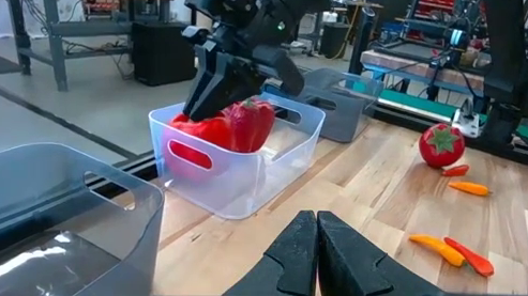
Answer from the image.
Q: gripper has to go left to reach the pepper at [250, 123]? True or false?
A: True.
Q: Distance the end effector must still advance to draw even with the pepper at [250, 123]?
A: 337 mm.
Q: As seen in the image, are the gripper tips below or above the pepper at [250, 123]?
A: Below.
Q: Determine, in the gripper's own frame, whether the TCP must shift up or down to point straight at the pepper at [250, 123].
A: Down.
